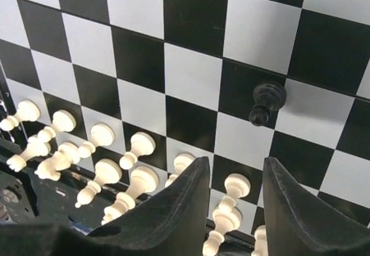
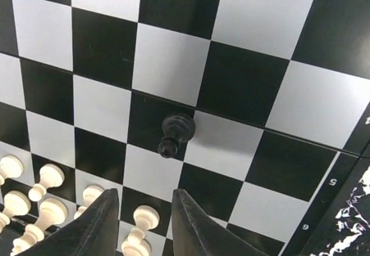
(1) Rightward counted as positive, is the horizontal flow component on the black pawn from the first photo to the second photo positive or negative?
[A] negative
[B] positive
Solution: A
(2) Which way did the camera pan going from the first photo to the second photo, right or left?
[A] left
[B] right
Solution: B
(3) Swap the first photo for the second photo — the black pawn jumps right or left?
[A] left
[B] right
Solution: A
